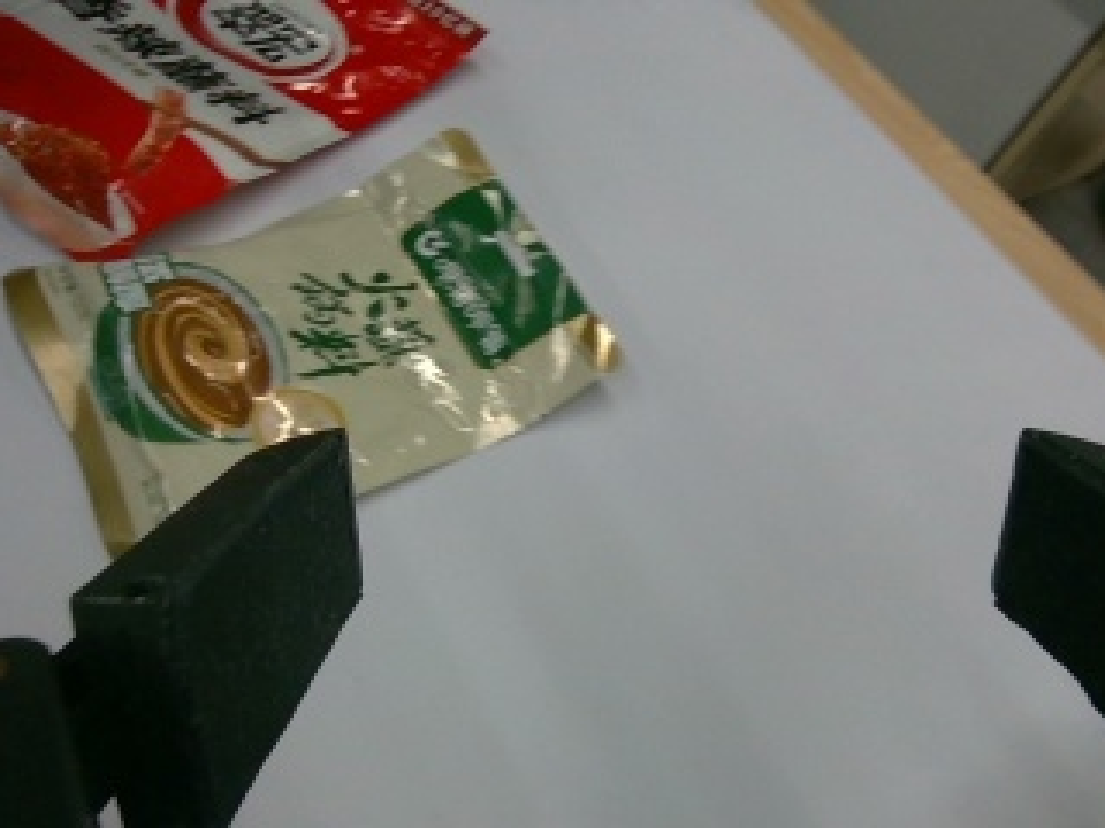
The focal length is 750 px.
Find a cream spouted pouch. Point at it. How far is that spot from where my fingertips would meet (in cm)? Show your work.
Where the fingertips would meet: pixel (672, 457), depth ≈ 11.2 cm
Cream spouted pouch: pixel (388, 319), depth ≈ 28.1 cm
Ahead = object depth - fingertip depth = 28.1 - 11.2 = 16.9 cm
Right of the fingertips ≈ -9.3 cm
Down from the fingertips ≈ -4.2 cm
Straight-line distance = sqrt(ahead^2 + right^2 + down^2) = sqrt(16.9^2 + (-9.3)^2 + (-4.2)^2) = 19.7 cm
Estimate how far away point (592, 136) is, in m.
0.383
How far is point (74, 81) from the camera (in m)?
0.287
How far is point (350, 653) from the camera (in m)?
0.220
